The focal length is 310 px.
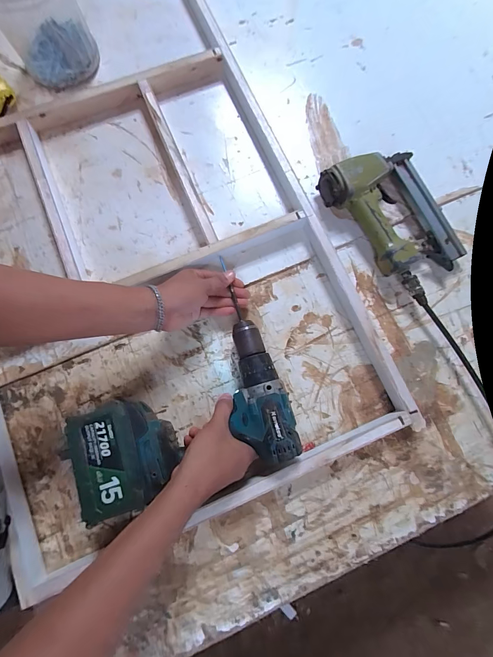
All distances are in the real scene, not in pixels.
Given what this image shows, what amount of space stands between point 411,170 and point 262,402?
0.47m

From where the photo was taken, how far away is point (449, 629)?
3.860 feet

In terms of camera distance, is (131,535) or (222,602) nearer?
(131,535)

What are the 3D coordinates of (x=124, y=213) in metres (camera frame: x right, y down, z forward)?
(-0.210, -0.199, 0.541)

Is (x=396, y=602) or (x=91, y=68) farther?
(x=396, y=602)

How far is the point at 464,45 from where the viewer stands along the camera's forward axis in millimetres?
629

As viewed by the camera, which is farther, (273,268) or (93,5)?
(93,5)

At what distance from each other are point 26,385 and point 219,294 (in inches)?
12.94

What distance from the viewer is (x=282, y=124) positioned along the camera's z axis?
58.9cm

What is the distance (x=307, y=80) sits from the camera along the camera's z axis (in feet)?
1.98

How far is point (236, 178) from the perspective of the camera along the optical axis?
56.3cm

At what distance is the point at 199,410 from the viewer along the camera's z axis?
1.563 ft

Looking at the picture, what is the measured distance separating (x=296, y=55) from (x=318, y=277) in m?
0.46

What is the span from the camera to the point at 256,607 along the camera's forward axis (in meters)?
0.42

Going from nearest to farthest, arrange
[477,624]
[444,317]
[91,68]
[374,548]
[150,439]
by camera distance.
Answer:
1. [150,439]
2. [374,548]
3. [444,317]
4. [91,68]
5. [477,624]

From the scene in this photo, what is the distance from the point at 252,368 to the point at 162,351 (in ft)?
0.51

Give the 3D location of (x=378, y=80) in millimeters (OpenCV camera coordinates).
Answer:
(257, -483, 608)

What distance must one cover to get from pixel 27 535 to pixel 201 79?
0.81 metres

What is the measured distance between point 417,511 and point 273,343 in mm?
320

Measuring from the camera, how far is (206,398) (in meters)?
0.48

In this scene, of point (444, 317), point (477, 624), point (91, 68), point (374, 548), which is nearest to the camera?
point (374, 548)

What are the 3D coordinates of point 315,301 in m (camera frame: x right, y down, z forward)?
(0.114, -0.045, 0.514)

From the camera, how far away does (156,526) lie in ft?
1.03
